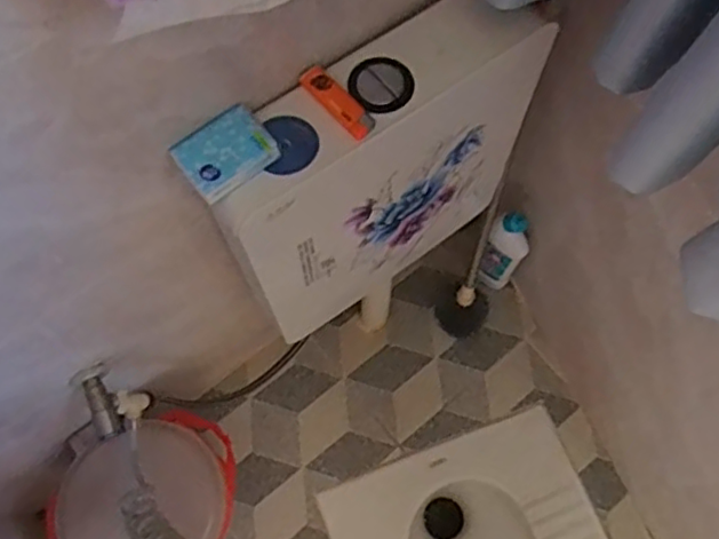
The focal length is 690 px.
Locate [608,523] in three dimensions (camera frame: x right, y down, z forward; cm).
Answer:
(39.3, 40.0, 110.8)

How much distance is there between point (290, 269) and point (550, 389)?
65.4 centimetres

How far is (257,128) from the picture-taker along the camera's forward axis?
56.5cm

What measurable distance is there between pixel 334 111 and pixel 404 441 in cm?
69.2

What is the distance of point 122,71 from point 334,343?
0.775 metres

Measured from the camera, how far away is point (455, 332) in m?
1.188

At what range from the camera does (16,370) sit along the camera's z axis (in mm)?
684

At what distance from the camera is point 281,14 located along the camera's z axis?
0.527 metres

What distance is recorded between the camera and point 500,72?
25.62 inches

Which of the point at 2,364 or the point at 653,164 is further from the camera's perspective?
the point at 2,364

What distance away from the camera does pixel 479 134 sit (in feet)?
2.442

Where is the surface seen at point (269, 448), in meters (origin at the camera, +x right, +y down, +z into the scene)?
(-0.146, 0.289, 1.127)

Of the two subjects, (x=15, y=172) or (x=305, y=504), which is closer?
(x=15, y=172)

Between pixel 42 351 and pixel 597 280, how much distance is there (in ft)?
2.305

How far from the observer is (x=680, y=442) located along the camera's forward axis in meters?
0.930

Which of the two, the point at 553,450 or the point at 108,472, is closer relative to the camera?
the point at 108,472

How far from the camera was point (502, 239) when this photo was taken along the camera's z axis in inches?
42.86

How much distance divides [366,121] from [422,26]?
118 mm

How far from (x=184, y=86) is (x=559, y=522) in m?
0.909

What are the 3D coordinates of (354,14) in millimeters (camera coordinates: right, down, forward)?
(-4, -218, 590)

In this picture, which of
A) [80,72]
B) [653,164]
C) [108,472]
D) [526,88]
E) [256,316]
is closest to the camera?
[80,72]

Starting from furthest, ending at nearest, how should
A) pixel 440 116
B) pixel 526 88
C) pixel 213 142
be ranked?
pixel 526 88
pixel 440 116
pixel 213 142

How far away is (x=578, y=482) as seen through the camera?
1126 millimetres
